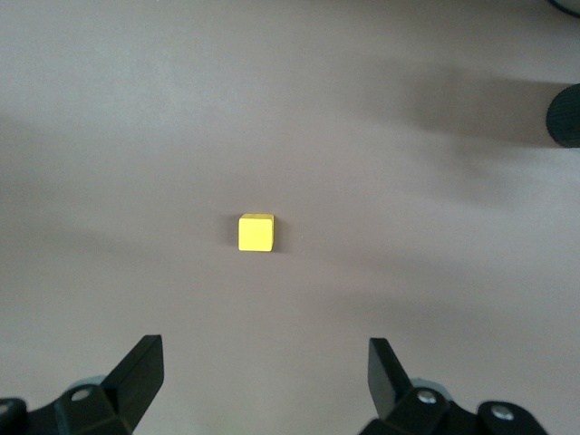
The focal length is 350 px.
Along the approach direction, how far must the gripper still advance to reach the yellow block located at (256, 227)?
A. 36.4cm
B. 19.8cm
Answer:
A
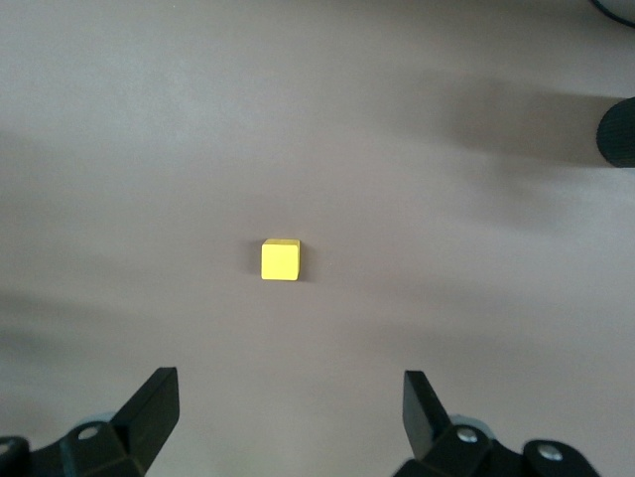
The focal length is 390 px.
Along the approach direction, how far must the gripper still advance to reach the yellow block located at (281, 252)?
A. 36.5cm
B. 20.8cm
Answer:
A
